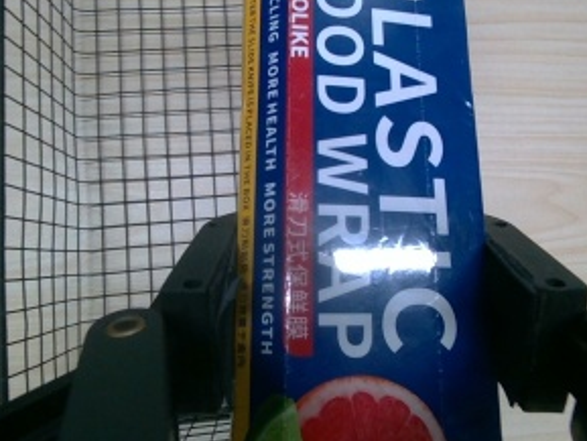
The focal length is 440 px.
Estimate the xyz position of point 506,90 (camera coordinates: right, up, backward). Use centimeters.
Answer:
(13.8, 8.4, -27.9)

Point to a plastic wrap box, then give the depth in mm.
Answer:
(368, 177), 84 mm

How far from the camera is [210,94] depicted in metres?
0.266

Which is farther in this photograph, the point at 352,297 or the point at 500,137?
the point at 500,137

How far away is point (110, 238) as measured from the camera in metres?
0.257

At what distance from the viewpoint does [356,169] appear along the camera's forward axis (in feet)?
0.275

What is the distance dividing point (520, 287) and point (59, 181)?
254 millimetres

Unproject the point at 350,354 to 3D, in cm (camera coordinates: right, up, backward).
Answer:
(1.0, -2.3, -7.7)

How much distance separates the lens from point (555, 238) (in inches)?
10.67

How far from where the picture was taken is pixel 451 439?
0.247ft

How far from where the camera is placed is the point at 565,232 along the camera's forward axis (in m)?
0.272

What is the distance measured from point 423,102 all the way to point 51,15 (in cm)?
25.5

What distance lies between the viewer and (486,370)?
0.080m

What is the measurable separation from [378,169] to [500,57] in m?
0.248

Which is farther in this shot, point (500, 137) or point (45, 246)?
point (500, 137)

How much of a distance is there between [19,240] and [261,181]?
22.5 centimetres

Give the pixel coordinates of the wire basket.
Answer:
(124, 127)

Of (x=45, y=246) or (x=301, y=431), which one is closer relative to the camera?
(x=301, y=431)

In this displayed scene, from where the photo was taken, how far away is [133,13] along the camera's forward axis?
26.8 centimetres
